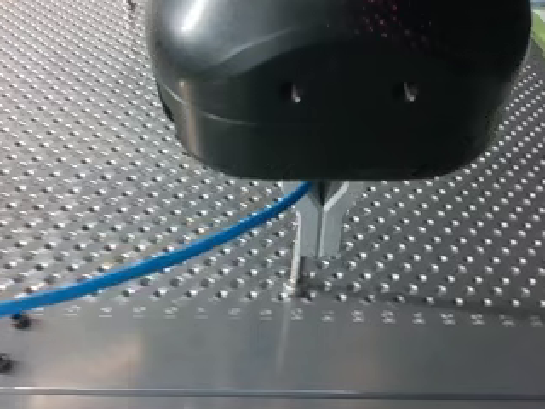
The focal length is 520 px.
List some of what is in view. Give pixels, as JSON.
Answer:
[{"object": "blue cable", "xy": [150, 263]}]

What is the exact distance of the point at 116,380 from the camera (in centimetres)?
28.6

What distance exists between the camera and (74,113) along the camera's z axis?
1.617 feet

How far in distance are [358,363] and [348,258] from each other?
8.8 centimetres

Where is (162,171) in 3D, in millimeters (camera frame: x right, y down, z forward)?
(-92, -28, 435)

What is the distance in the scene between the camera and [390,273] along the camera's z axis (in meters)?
0.36

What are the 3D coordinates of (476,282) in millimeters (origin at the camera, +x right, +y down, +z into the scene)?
(145, 55, 367)

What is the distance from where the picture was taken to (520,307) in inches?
13.69

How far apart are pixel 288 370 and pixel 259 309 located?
0.156 ft

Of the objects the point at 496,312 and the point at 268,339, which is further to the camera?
the point at 496,312

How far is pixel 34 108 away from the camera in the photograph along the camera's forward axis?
19.46 inches

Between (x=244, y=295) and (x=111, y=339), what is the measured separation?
0.09m

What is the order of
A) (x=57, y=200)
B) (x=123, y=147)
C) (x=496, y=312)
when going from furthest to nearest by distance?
(x=123, y=147), (x=57, y=200), (x=496, y=312)

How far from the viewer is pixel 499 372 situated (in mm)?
308

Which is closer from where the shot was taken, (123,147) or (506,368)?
(506,368)

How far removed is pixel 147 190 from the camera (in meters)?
0.41

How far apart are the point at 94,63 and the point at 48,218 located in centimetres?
24.9

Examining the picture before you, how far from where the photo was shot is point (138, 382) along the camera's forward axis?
0.940 feet
